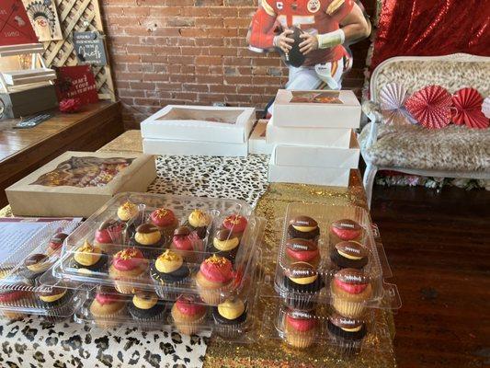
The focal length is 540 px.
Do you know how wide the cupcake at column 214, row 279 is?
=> 71 mm
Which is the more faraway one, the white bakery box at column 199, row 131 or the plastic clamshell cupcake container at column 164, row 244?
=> the white bakery box
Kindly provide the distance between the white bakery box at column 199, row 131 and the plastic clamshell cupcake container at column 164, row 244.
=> 562 mm
